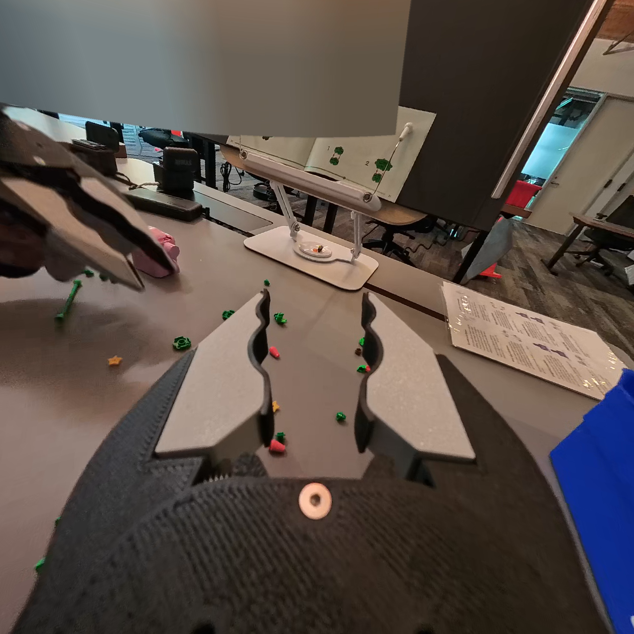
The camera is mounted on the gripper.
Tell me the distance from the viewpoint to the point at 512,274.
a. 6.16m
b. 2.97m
b
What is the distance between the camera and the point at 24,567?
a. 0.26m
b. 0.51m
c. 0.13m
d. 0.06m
c
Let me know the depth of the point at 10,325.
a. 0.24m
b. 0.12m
a
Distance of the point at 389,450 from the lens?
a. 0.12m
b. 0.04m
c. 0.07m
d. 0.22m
c
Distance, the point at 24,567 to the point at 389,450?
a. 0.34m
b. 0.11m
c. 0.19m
c
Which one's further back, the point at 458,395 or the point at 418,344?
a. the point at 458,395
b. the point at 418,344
b
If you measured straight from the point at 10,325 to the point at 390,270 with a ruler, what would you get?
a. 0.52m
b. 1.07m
a
